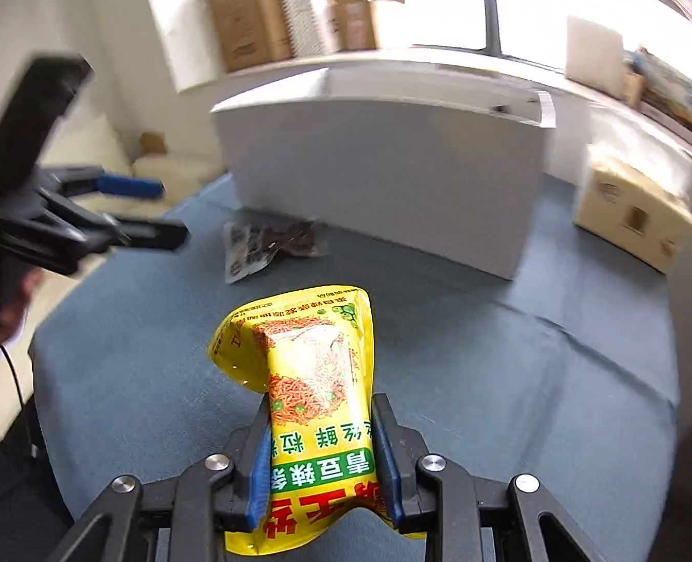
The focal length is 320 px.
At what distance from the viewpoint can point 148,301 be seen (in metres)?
0.267

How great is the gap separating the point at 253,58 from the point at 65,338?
35.36 inches

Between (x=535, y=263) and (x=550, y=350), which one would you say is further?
(x=535, y=263)

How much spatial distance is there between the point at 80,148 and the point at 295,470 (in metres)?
1.403

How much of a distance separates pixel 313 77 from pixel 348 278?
33.3cm

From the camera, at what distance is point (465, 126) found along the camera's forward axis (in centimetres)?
17.8

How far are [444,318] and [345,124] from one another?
162mm

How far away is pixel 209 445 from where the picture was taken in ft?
0.539

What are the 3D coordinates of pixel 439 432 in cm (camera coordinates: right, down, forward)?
(5.5, 8.4, 16.1)

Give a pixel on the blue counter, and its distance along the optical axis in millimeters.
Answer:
[507, 378], 180 millimeters

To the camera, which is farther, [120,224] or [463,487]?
[120,224]

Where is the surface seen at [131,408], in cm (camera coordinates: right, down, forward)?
(-16.2, 9.2, 18.4)

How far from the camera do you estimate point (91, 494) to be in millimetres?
131

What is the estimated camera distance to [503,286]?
9.31 inches

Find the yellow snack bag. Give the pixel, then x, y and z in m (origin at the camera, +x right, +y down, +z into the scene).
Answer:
[307,404], at (-0.012, 0.039, 0.095)

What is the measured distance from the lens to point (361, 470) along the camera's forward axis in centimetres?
8.3

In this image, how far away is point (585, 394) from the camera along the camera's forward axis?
0.161 meters

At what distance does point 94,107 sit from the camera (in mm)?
867

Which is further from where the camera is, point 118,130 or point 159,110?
point 118,130
